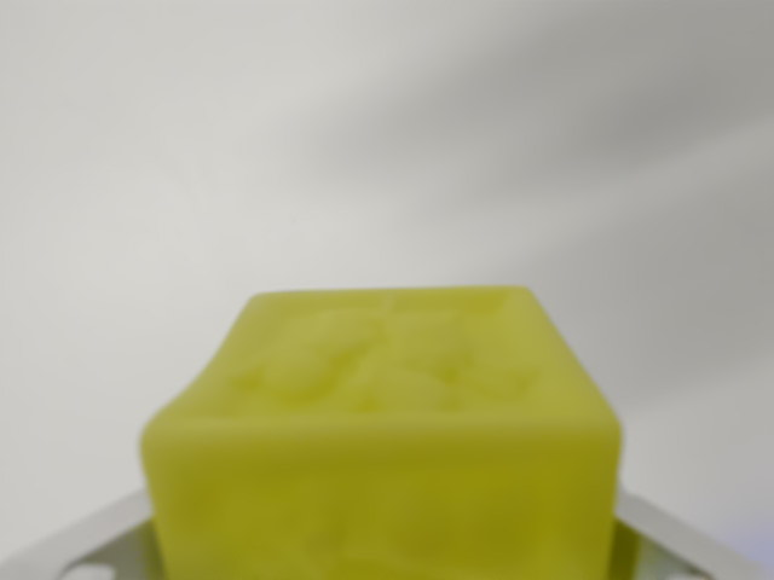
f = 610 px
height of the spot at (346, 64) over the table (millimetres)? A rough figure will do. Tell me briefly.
Its height is 0 millimeters.

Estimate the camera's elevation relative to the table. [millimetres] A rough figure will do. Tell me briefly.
It's 361 millimeters up.

